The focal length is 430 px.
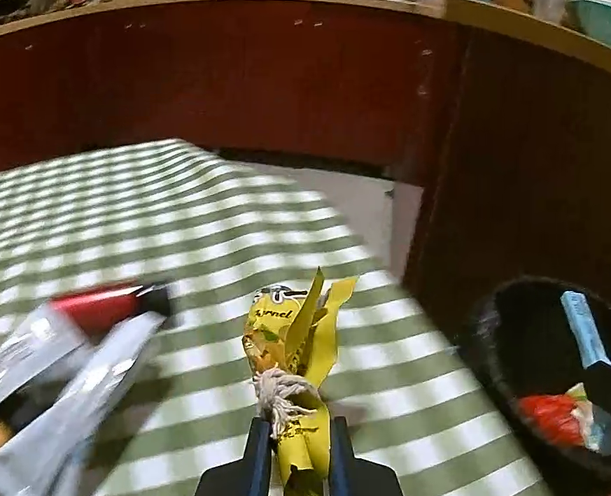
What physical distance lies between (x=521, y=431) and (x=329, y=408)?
6.79 inches

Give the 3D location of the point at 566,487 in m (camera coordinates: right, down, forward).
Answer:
(0.198, 0.168, 0.240)

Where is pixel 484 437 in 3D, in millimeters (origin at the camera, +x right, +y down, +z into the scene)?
(84, 85, 173)

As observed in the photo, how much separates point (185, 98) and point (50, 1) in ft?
3.508

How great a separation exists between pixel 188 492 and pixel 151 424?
3.8 centimetres

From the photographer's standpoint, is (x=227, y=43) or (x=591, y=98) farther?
(x=227, y=43)

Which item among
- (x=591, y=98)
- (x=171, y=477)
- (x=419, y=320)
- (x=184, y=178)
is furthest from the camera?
(x=591, y=98)

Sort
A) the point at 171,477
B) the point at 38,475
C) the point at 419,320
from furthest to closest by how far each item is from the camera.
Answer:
1. the point at 419,320
2. the point at 171,477
3. the point at 38,475

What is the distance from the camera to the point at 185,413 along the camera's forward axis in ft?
0.582

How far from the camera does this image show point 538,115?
0.538 meters

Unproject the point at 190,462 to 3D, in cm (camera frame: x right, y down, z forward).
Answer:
(-4.8, 8.7, 15.7)

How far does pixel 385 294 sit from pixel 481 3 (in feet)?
1.449

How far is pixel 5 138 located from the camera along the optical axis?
1323mm

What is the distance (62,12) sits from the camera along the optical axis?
4.717ft

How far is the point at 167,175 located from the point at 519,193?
1.658ft

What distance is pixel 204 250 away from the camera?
28.1 centimetres

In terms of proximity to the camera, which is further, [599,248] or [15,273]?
[599,248]

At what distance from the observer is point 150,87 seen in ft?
5.678

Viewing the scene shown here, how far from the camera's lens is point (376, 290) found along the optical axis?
25.5 centimetres

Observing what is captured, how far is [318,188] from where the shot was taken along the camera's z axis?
67.52 inches

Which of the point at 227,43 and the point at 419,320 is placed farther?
the point at 227,43

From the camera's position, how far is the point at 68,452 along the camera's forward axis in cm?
13.2

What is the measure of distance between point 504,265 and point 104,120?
1.838 metres
